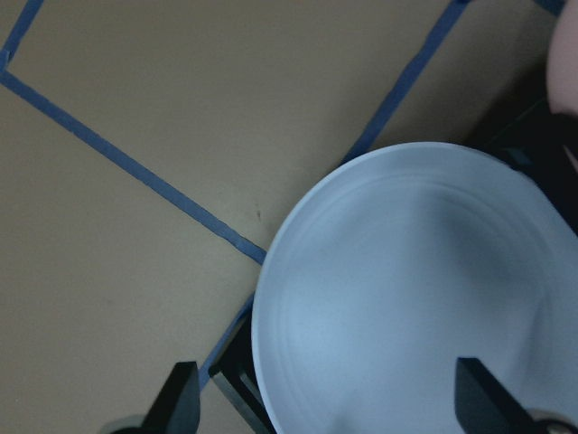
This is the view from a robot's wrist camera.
- I need to know: is the point at (536, 188) nearer the camera than the point at (200, 253) is?
1) No
2) Yes
- 2
- I need to know: is the point at (341, 237) nearer the camera than the point at (153, 405) is?
1) Yes
2) No
- 2
- What's the z-distance of the point at (399, 108) from the camera?
1) 0.530 metres
2) 0.249 metres
- 2
- What depth does the camera see the point at (40, 146) at?
1) 0.272 metres
2) 0.384 metres
- 1
- Find the real distance, not the image one, between the point at (399, 108) and the point at (423, 70).
1) 0.039 metres
2) 0.060 metres
3) 0.026 metres
- 3
- Is the point at (423, 70) at less than 0.2 metres from the camera?
1) Yes
2) No
- 2
